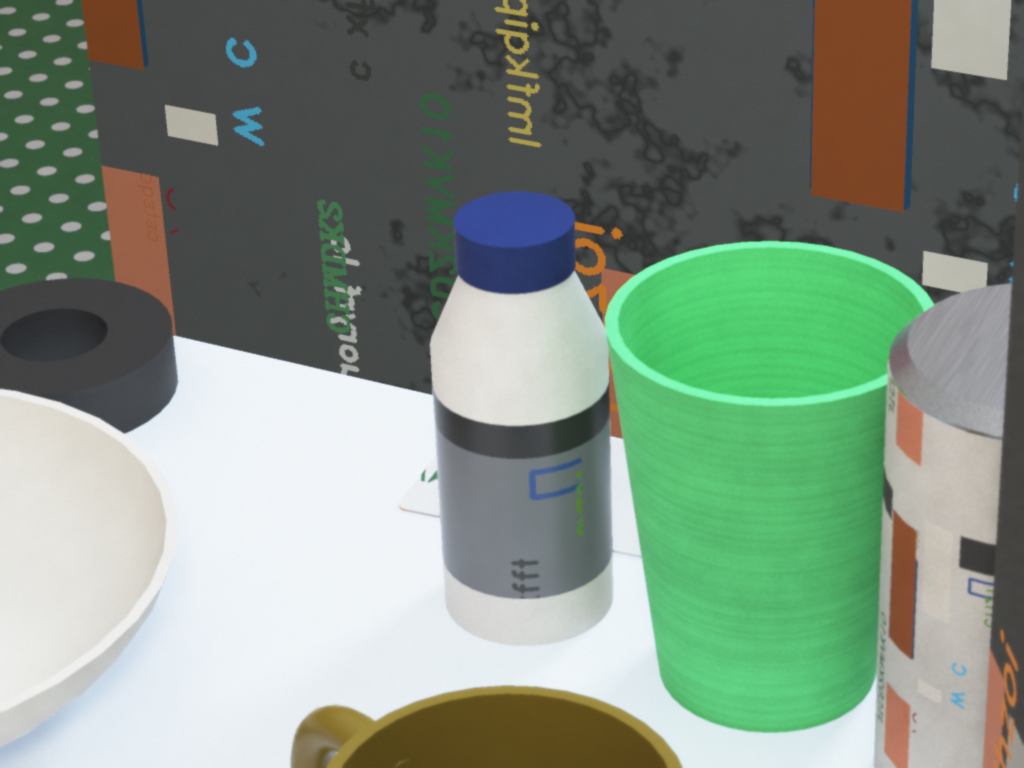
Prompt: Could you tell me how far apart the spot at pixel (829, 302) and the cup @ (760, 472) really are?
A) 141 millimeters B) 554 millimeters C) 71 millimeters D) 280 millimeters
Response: C) 71 millimeters

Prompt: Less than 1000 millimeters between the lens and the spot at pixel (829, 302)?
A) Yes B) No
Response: A) Yes

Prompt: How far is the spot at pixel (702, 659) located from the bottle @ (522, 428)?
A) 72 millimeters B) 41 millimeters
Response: A) 72 millimeters

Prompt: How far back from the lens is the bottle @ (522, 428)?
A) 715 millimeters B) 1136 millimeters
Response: A) 715 millimeters

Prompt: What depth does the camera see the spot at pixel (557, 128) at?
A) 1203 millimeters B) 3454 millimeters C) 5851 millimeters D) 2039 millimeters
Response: A) 1203 millimeters

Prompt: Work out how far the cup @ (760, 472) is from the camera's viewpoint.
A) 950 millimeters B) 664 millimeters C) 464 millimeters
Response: B) 664 millimeters

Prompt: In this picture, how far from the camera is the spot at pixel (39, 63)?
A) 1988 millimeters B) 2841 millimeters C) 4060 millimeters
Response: B) 2841 millimeters

